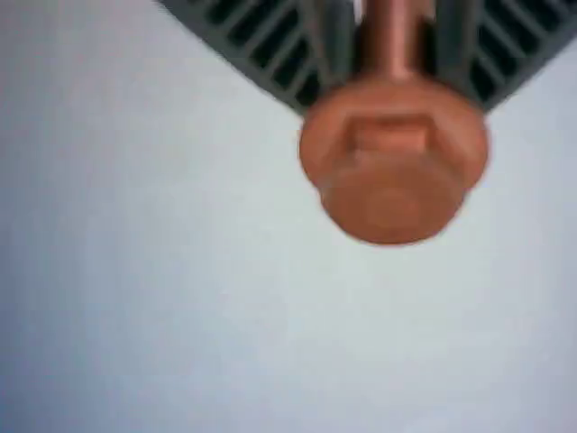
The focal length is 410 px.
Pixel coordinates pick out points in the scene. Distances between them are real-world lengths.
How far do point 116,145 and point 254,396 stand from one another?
18.4 centimetres

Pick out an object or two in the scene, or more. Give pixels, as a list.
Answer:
- bolt (392, 171)

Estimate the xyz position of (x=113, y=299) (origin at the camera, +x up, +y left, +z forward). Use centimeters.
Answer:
(-5.3, 11.3, 26.4)

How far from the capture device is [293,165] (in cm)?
23.9

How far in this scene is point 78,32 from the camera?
22.8cm

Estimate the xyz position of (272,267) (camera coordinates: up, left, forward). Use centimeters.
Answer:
(-3.2, 1.0, 25.2)

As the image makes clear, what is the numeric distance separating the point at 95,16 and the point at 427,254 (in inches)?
9.16

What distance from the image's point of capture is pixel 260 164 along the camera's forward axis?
0.785ft

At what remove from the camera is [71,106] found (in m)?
0.238

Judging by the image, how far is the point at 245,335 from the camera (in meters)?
0.264

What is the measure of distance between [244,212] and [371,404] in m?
0.152

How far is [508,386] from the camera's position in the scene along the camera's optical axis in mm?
260

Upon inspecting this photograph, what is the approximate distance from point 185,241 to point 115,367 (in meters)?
0.104

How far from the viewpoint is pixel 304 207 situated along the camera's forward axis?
243 millimetres

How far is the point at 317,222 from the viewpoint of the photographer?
0.800 feet
